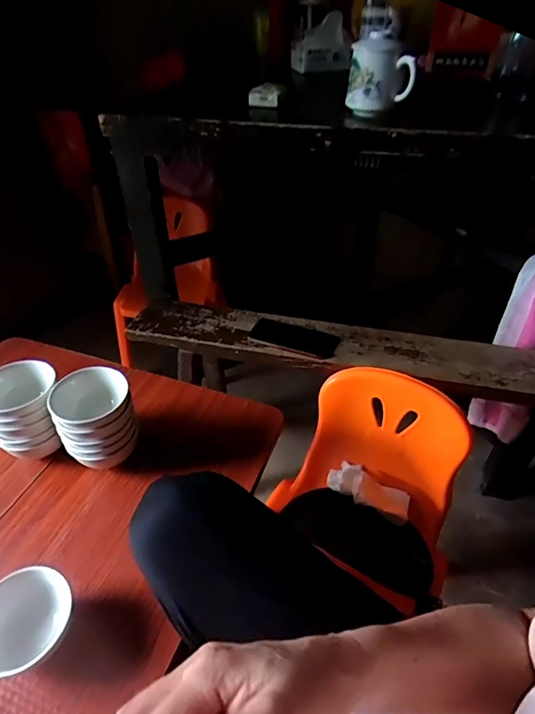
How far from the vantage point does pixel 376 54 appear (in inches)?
25.61

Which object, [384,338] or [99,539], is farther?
[384,338]

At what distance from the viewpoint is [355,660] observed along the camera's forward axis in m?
0.251

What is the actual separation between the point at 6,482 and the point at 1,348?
290 mm

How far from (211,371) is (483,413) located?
26.04 inches

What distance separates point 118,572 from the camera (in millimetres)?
525

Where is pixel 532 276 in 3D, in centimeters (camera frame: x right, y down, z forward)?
(49.1, -14.9, 82.1)

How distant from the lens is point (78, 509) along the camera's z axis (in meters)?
0.586

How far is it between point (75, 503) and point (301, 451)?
85.7cm

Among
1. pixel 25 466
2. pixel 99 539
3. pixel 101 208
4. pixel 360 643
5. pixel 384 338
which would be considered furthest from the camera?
pixel 101 208

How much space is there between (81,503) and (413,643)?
0.460 meters

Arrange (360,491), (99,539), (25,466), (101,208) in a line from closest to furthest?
(99,539)
(25,466)
(360,491)
(101,208)

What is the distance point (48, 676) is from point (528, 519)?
1.111 meters

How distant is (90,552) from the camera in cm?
54.3

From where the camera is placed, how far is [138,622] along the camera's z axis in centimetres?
48.5

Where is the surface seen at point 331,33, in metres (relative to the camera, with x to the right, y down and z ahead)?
(0.140, -0.709, 0.973)

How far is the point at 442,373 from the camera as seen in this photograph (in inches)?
32.01

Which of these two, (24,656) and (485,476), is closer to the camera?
(24,656)

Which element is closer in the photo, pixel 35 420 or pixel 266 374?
pixel 35 420

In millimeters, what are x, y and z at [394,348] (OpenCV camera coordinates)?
(247, -16, 862)

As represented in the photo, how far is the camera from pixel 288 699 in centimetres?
20.8

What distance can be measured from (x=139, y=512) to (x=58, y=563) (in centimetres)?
18.8

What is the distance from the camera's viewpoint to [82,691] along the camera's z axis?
0.437m
